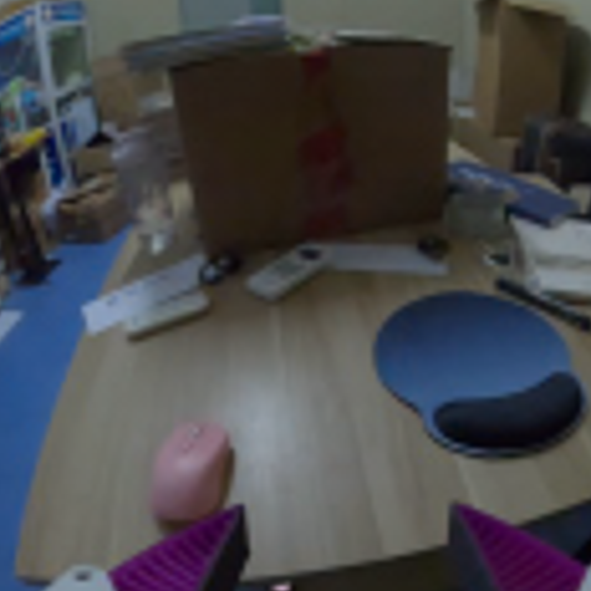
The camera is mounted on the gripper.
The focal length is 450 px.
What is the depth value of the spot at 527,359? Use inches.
17.3 in.
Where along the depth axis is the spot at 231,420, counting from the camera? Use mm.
Depth: 427 mm.
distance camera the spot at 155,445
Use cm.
It's roughly 40.9 cm from the lens.
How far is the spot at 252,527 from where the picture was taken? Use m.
Somewhere near 0.326 m.
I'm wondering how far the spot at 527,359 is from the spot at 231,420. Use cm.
They're about 32.3 cm apart.
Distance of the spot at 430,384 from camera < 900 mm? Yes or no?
Yes.
